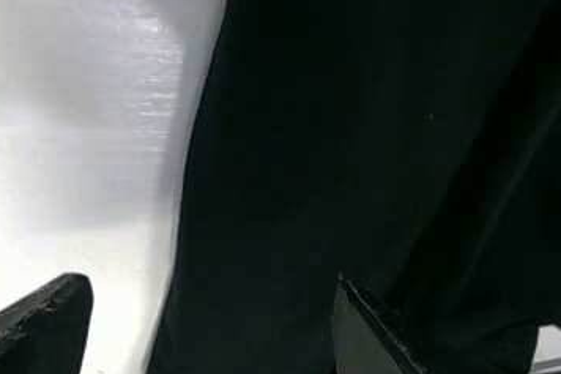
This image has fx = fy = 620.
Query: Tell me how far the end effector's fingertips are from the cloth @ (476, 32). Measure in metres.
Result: 0.104 metres
